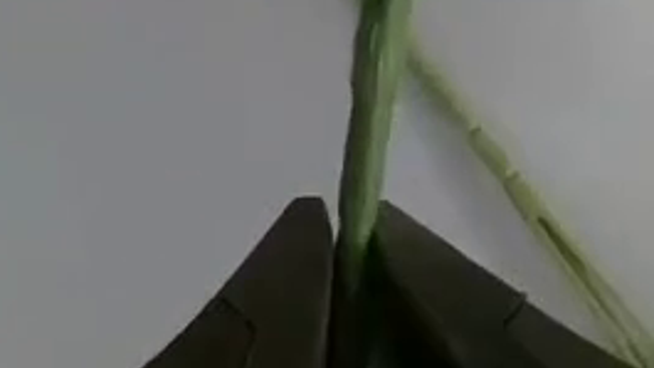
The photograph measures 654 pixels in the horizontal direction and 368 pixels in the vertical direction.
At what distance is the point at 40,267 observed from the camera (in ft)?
0.712

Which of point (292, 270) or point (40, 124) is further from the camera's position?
point (40, 124)

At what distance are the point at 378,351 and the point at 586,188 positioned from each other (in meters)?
0.173

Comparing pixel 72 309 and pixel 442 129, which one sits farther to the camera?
pixel 442 129

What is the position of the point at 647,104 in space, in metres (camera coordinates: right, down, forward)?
(0.101, -0.026, 0.258)

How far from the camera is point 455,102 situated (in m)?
0.247

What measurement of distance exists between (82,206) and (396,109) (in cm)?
9.6

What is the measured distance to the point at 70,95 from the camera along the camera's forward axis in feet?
0.743

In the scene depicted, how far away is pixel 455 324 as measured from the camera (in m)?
0.073

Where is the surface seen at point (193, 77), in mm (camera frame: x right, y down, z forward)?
(-40, -32, 234)

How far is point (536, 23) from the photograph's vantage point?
0.257 m

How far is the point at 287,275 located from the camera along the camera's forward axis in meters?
0.081

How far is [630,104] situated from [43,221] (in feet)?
0.597

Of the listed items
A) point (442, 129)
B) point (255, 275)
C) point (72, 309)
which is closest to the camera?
point (255, 275)

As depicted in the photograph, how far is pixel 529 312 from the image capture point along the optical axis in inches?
2.99

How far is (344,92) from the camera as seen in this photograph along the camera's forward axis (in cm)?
24.1

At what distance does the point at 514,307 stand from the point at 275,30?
0.177 meters

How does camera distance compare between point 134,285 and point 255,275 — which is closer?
point 255,275

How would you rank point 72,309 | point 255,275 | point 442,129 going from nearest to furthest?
point 255,275
point 72,309
point 442,129

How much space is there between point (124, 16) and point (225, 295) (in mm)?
175

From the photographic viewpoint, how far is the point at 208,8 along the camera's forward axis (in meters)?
0.238

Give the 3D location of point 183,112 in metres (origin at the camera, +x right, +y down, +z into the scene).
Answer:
(-0.042, -0.021, 0.231)

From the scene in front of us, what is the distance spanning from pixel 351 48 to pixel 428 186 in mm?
48
